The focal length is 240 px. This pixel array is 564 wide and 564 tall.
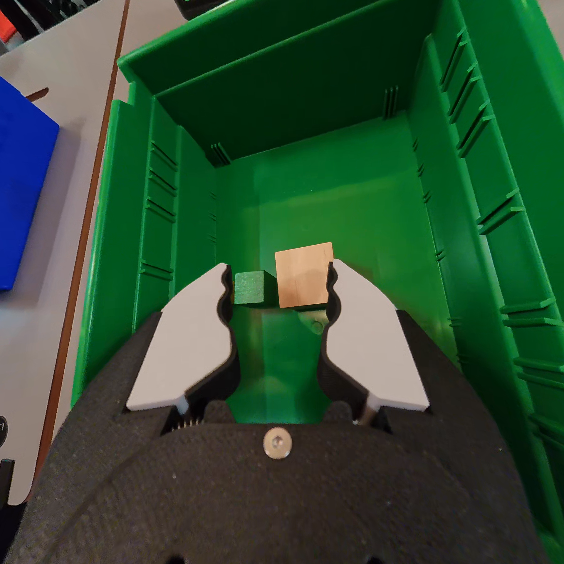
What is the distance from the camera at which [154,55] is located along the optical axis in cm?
15.9

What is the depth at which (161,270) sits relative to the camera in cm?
16.9

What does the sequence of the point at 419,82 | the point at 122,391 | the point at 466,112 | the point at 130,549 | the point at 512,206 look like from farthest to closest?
the point at 419,82, the point at 466,112, the point at 512,206, the point at 122,391, the point at 130,549

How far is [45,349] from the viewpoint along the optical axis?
0.278 meters

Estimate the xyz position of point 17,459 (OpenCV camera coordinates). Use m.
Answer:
(-0.287, 0.192, 0.256)

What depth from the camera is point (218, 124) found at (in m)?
0.206

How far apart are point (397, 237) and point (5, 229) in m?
0.475

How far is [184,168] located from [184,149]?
0.061 feet

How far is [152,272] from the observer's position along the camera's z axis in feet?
0.521

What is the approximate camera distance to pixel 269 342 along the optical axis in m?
0.194

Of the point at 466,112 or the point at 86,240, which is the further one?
the point at 86,240

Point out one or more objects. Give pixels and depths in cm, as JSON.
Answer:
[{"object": "plain wooden cube", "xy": [300, 274], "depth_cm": 15.2}, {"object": "blue bin", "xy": [18, 189], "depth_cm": 32.6}, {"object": "smaller green cube", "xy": [248, 286], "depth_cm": 18.0}, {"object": "green bin", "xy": [458, 213], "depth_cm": 14.0}]

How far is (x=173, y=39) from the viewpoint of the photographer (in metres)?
0.152

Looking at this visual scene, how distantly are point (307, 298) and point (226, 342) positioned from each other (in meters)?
0.080

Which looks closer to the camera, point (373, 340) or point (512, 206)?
point (373, 340)

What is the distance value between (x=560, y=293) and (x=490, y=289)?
3.3cm

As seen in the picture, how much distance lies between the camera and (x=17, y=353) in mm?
292

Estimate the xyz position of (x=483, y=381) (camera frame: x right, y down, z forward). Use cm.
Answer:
(11.2, 5.5, 13.2)
